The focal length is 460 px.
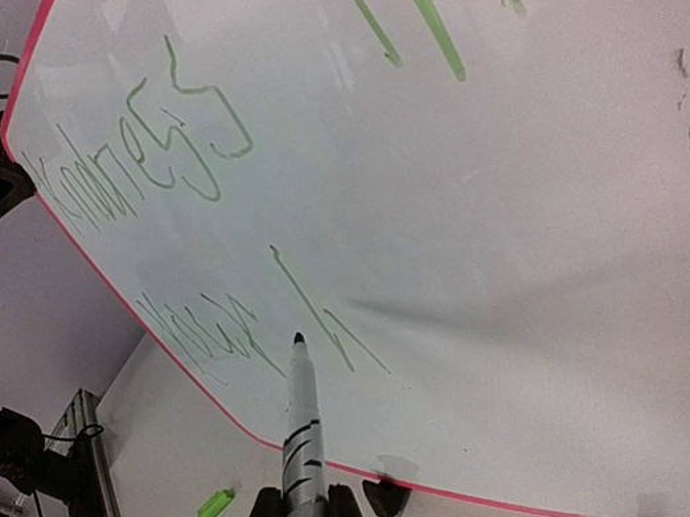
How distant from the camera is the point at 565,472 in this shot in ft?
0.529

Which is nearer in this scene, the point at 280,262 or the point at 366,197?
the point at 366,197

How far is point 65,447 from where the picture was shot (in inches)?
22.79

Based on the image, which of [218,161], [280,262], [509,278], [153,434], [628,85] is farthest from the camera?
[153,434]

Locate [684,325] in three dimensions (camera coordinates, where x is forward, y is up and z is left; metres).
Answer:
(0.096, -0.016, -0.089)

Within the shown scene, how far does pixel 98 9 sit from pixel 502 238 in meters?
0.142

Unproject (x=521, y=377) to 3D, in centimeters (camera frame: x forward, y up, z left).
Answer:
(14.0, -3.9, -5.9)

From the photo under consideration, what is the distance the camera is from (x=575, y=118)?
0.271 feet

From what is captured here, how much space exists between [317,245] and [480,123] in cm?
7.1

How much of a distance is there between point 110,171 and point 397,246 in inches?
5.31

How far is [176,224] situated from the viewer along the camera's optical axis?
183 mm

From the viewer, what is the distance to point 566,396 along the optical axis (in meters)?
0.134

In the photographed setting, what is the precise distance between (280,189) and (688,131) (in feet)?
0.365

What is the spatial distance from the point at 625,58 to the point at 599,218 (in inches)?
1.47

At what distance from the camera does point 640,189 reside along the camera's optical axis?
8.4 centimetres

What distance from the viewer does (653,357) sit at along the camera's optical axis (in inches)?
4.19

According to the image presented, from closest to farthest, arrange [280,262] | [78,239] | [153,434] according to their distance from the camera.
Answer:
[280,262] → [78,239] → [153,434]

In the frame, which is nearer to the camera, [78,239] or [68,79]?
[68,79]

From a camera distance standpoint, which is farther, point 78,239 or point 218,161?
point 78,239

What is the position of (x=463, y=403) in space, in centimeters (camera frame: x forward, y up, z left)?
(16.6, -5.6, -4.6)

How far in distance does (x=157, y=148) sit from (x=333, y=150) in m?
0.076

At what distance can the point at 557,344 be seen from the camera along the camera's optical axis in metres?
0.123

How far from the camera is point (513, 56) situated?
0.265 feet
